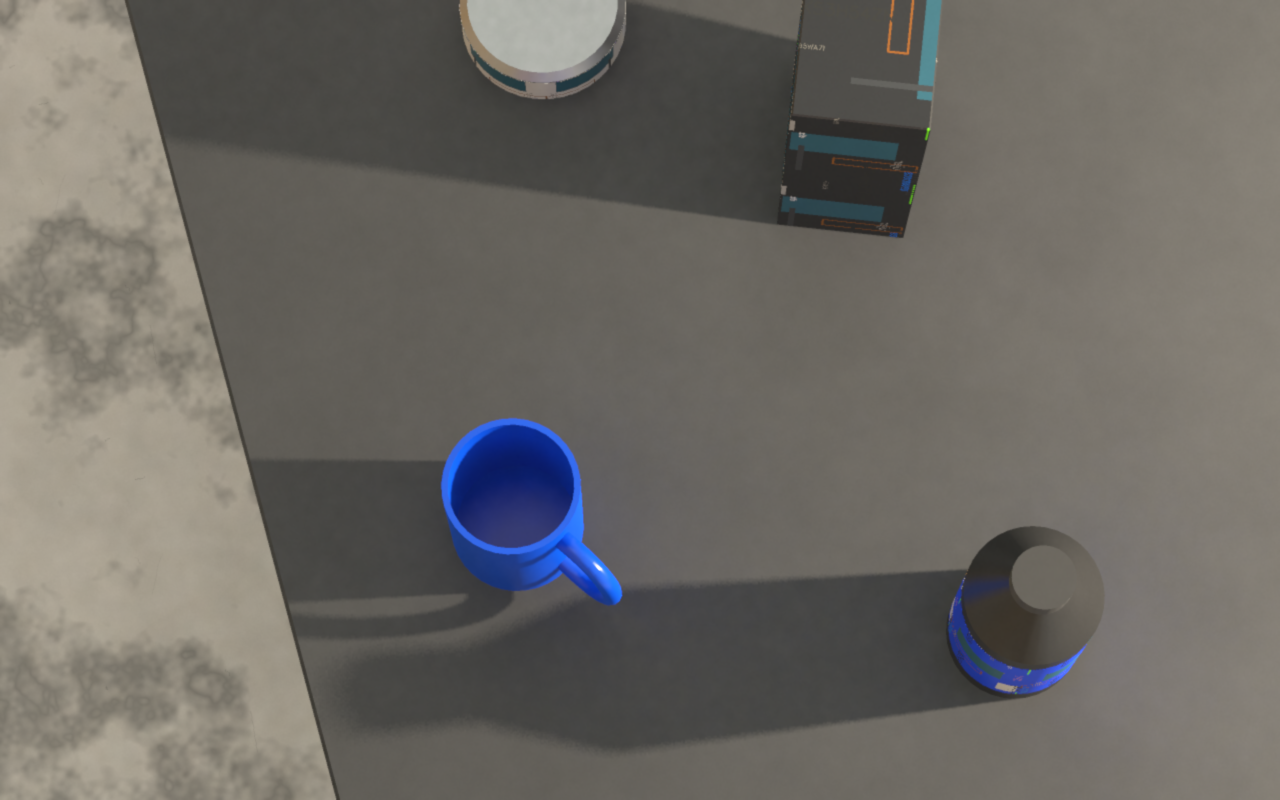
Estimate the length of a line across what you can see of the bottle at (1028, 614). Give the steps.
Physical size ≈ 6.5 cm
Endpoints: (966, 573), (1081, 650)
Size in the image = √((1081 − 966)² + (650 − 573)²) = 138 px
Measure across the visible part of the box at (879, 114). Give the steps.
Physical size ≈ 6.5 cm
Endpoints: (790, 105), (930, 120)
Size in the image = √((930 − 790)² + (120 − 105)²) = 141 px
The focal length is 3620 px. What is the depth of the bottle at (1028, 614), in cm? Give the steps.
Depth = focal length × physical size ÷ size in the image = 3620 × 6.5 ÷ 138 = 170.5 cm
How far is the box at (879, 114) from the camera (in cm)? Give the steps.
Depth = focal length × physical size ÷ size in the image = 3620 × 6.5 ÷ 141 = 166.9 cm
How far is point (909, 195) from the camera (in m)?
1.78
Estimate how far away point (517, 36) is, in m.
1.84
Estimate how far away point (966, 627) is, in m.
1.72
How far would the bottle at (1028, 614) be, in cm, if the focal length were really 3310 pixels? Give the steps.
Depth = focal length × physical size ÷ size in the image = 3310 × 6.5 ÷ 138 = 155.9 cm
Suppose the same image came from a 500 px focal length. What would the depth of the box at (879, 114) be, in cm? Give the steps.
Depth = focal length × physical size ÷ size in the image = 500 × 6.5 ÷ 141 = 23.0 cm
